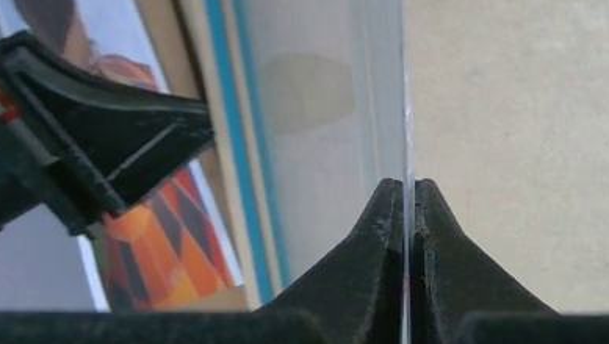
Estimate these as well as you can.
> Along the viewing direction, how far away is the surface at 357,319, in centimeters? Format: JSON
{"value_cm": 7.6}
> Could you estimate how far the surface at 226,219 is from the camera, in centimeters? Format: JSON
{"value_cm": 45.5}
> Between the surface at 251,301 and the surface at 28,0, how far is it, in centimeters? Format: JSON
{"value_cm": 37.5}
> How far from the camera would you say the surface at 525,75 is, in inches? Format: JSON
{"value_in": 9.3}
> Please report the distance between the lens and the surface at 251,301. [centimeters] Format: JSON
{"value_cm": 43.8}
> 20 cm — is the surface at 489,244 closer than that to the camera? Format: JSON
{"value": false}
